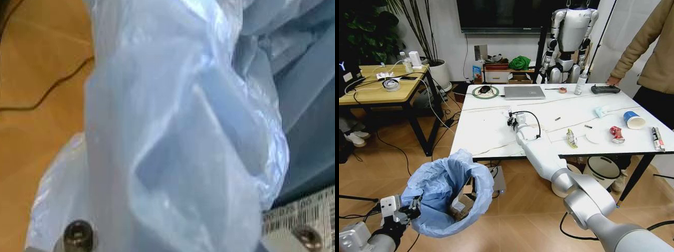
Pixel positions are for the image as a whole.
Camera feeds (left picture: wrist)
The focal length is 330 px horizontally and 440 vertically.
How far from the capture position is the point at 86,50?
51.84 inches

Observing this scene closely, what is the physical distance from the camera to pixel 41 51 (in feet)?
4.074

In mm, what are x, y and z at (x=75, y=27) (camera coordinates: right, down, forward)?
(-389, -311, 1361)

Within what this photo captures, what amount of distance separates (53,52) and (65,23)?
145 millimetres

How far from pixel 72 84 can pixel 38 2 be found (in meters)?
0.371

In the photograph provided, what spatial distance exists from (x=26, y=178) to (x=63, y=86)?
32.0cm

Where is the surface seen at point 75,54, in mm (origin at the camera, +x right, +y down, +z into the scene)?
(-370, -214, 1292)

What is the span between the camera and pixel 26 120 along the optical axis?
1.078 m

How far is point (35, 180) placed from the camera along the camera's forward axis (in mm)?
991

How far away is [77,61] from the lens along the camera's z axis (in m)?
1.277

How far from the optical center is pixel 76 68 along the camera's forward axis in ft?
4.133

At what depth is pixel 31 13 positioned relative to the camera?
132.0 cm

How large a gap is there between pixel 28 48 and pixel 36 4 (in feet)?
0.680

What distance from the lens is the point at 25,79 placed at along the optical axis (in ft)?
3.793
